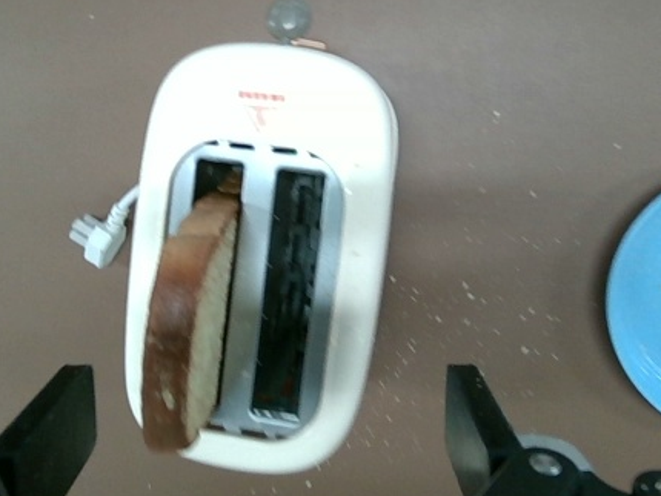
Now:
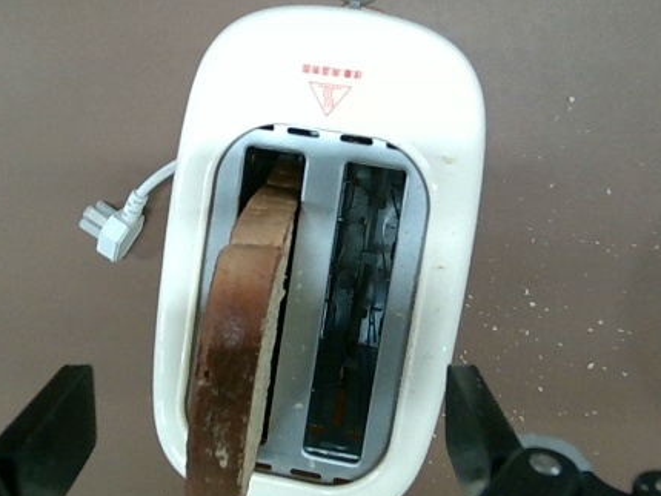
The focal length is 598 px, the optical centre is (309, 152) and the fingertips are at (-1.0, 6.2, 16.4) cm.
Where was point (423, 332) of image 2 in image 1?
[344, 308]
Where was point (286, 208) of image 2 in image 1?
[226, 207]
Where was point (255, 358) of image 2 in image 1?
[192, 320]
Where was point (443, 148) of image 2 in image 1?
[355, 156]
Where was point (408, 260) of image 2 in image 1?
[330, 249]
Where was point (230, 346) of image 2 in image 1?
[172, 311]
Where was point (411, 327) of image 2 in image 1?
[333, 304]
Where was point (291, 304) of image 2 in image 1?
[236, 289]
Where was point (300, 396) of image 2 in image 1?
[246, 367]
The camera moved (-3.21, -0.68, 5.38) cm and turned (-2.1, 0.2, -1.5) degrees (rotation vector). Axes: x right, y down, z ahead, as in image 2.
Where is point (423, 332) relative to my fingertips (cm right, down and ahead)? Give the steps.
Match in image 1: (344, 308)
Lens distortion: small
Corrected for the turn = (344, 308) rotated by (2.1, -0.2, 1.5) degrees = (338, 286)
Parallax in x = 338 - 423 = -85 px
Pixels from centre = 338 - 309 = 29 px
Depth = (focal length * move right - pixels from centre * move ahead) / parallax = (598 * (-3.21) - 29 * 5.38) / (-85) = (-1919.58 - 156.02) / (-85) = -2075.6 / (-85) = 24.4 cm
Right of the camera = (x - centre x) * depth / focal length = (423 - 309) * 24.4 / 598 = 4.7 cm
Down from the camera = (y - centre y) * depth / focal length = (332 - 152) * 24.4 / 598 = 7.3 cm
From the fingertips = (right, down, depth) - fingertips = (4.7, 7.3, 24.4) - (-1.0, 6.2, 16.4) = (5.7, 1.1, 8.0) cm
Would closing now pinch that exact spot? no
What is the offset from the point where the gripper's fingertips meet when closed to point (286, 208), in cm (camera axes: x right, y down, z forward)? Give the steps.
Match in image 1: (226, 207)
Lens distortion: small
Corrected for the turn = (226, 207) rotated by (2.1, -0.2, 1.5) degrees = (223, 183)
Parallax in x = 223 - 286 = -63 px
Pixels from centre = 223 - 309 = -86 px
Depth = (focal length * move right - pixels from centre * move ahead) / parallax = (598 * (-3.21) - (-86) * 5.38) / (-63) = (-1919.58 - (-462.68)) / (-63) = -1456.9 / (-63) = 23.1 cm
Right of the camera = (x - centre x) * depth / focal length = (286 - 309) * 23.1 / 598 = -0.9 cm
Down from the camera = (y - centre y) * depth / focal length = (208 - 152) * 23.1 / 598 = 2.2 cm
From the fingertips = (right, down, depth) - fingertips = (-0.9, 2.2, 23.1) - (-1.0, 6.2, 16.4) = (0.1, -4.0, 6.7) cm
Would closing now pinch that exact spot? no
